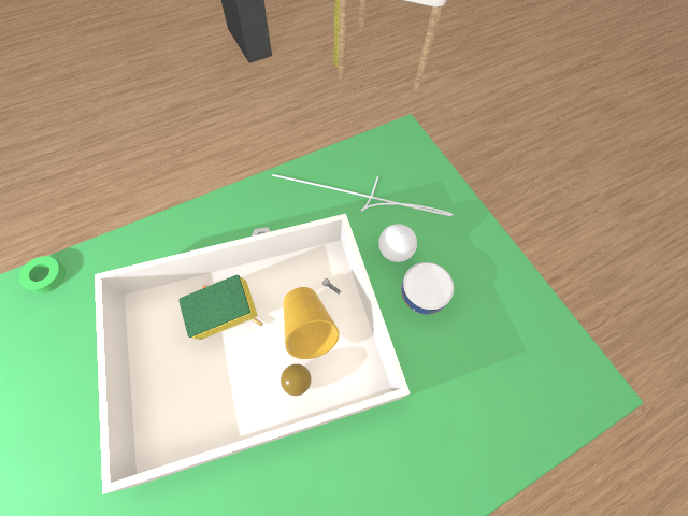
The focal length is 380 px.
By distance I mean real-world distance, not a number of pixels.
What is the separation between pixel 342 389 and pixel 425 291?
0.20 m

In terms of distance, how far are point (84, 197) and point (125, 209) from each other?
7.25 inches

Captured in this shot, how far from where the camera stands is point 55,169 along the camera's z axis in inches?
63.95

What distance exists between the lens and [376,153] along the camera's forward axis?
80.1 centimetres

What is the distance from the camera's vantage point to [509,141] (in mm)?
1782

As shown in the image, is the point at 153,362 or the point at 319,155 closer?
the point at 153,362

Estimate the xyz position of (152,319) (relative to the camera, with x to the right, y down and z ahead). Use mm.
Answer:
(-315, 101, 631)

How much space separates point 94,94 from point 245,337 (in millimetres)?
1809

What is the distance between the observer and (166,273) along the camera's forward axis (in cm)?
62.7

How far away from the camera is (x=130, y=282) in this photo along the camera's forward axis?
2.027 ft

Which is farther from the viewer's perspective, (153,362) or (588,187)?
(588,187)

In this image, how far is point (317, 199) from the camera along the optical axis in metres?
0.75

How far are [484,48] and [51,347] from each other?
226.9cm

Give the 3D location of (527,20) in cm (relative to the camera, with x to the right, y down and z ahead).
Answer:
(103.5, -133.8, 217.1)

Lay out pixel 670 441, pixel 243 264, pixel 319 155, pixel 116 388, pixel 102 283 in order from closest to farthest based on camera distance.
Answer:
pixel 116 388 < pixel 102 283 < pixel 243 264 < pixel 319 155 < pixel 670 441

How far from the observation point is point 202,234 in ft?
2.31

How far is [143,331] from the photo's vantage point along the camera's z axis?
622mm
